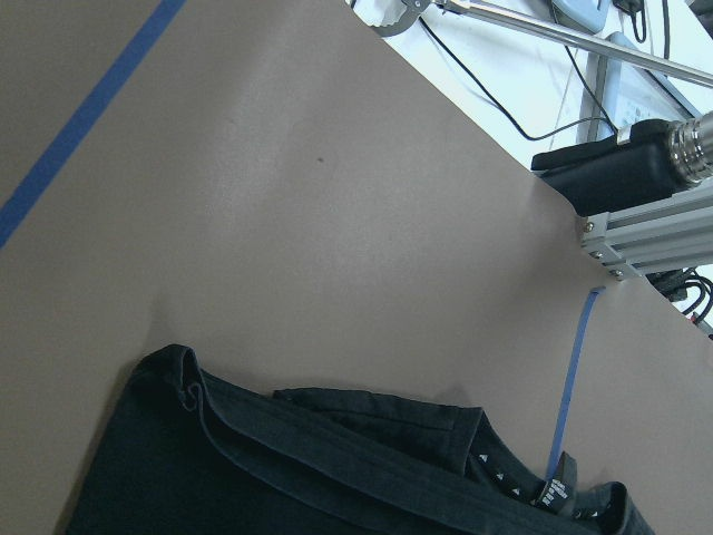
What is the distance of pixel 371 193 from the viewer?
35.5 cm

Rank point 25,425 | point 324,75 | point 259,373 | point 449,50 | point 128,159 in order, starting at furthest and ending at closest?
point 449,50
point 324,75
point 259,373
point 128,159
point 25,425

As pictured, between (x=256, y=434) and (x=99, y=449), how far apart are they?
0.248 feet

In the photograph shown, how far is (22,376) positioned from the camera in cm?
23.4

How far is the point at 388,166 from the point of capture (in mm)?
367

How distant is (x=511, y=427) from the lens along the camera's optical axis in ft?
1.285

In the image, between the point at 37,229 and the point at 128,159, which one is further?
the point at 128,159

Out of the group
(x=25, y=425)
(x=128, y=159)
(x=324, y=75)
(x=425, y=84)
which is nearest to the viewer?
(x=25, y=425)

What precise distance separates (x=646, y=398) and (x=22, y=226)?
518mm

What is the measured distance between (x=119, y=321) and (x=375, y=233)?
0.553ft

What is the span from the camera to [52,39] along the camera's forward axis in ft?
0.861

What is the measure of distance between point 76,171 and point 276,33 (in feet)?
0.510

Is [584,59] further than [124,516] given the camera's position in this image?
Yes

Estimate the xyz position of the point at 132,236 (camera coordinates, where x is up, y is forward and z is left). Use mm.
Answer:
(17, 269, 117)

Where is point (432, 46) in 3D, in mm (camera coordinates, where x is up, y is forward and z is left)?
(241, 558, -82)

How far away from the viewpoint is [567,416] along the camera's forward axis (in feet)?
1.398

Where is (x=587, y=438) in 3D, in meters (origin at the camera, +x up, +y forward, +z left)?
(-0.141, 0.436, -0.194)

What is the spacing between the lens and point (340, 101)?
1.156 ft

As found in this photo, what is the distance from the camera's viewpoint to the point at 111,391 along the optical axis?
25.3 centimetres

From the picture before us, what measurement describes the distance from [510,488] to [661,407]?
0.732 feet

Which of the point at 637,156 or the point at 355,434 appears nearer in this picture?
the point at 355,434

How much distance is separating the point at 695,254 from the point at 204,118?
15.13 inches

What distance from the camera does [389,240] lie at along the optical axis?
0.357 meters
